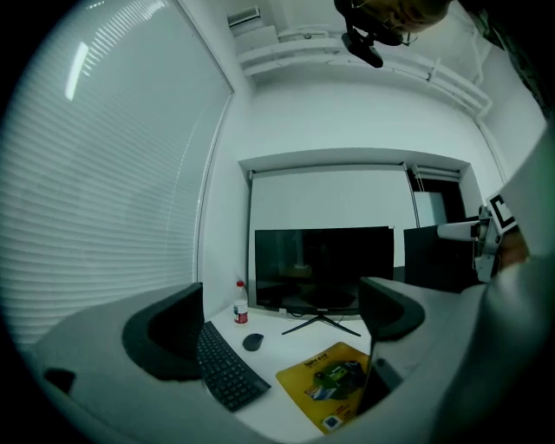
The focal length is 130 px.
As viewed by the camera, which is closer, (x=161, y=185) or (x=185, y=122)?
(x=161, y=185)

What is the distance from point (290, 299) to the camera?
0.526 meters

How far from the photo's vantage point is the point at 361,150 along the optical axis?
0.750 meters

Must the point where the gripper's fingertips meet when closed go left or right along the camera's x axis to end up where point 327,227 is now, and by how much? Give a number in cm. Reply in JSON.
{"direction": "right", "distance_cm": 31.1}

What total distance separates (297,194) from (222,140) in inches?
24.82

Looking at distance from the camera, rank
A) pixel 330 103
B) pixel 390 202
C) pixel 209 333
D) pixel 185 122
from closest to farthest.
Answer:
pixel 209 333
pixel 185 122
pixel 390 202
pixel 330 103

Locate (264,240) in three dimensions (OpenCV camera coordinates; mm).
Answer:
(-69, 88, 577)

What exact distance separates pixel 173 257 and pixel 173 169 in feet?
1.238

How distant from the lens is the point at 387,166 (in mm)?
804

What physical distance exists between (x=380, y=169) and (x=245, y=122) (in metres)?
1.203

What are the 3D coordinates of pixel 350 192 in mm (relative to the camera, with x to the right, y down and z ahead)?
(500, -197, 843)

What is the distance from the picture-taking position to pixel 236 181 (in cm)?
90.1

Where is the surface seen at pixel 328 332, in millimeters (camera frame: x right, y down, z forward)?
(210, 481, 443)

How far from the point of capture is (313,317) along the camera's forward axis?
22.18 inches

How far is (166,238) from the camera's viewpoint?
428 mm

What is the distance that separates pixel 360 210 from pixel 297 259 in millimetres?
597

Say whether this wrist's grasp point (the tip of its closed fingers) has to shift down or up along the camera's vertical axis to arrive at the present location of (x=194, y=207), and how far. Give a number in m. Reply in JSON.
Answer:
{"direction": "up", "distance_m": 0.119}

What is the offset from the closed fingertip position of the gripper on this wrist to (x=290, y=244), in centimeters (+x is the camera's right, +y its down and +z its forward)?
(4.1, 4.9, 43.7)

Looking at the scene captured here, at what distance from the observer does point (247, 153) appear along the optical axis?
926 millimetres

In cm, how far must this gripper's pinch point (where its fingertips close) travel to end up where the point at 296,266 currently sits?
44.9

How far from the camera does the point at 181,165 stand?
491 mm

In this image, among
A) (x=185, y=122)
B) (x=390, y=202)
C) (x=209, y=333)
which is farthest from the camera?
(x=390, y=202)

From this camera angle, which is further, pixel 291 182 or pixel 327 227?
pixel 291 182

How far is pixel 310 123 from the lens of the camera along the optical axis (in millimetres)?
860

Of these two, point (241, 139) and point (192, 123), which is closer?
point (192, 123)

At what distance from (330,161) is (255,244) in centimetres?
80.6

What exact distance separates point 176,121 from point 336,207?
1031mm
